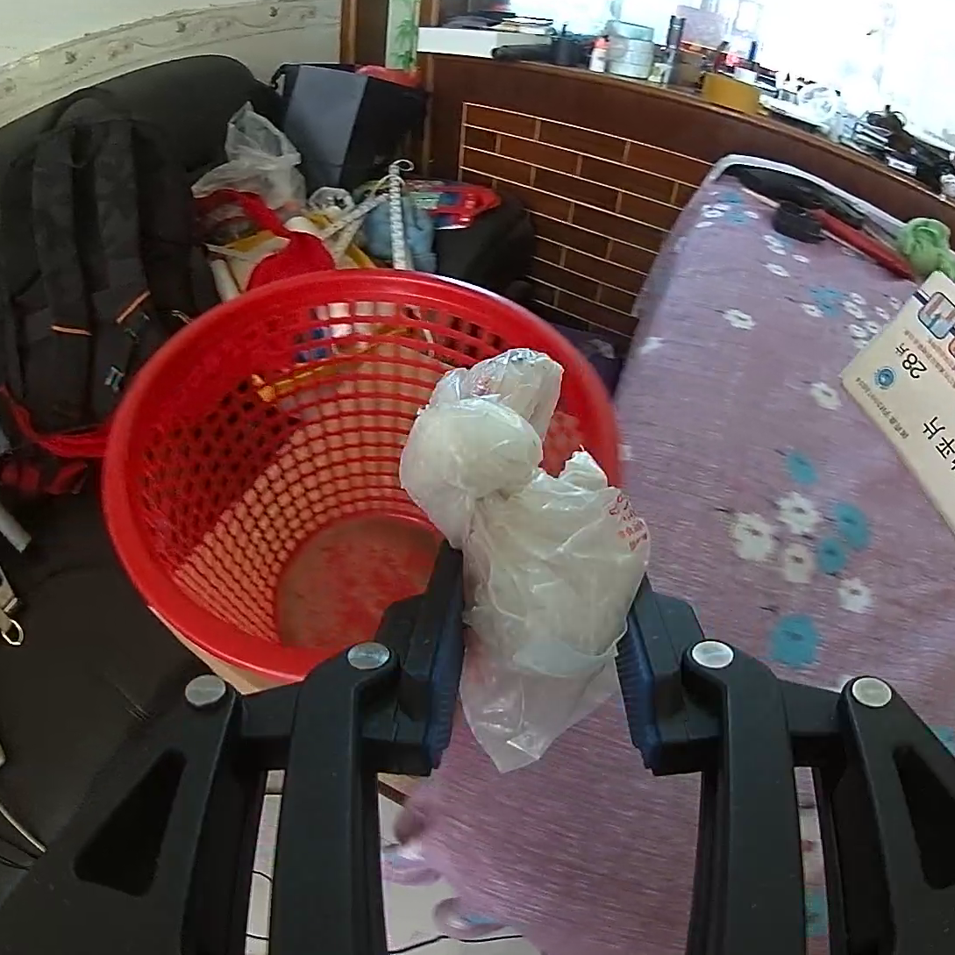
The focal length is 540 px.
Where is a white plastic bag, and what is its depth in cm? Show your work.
Location: (554, 549)
Edges: (465, 572), (643, 524)
Size in the image = √((643 - 465)² + (572 - 524)²) = 184 px
True size ≈ 3.5 cm
Distance from the camera = focal length · true size / size in the image = 540 · 3.5 / 184 = 10.3 cm
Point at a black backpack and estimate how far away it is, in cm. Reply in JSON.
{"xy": [101, 264], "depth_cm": 51.0}
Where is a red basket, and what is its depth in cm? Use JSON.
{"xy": [267, 525], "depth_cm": 29.5}
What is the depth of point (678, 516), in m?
0.222
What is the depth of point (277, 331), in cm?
25.0
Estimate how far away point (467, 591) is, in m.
0.098
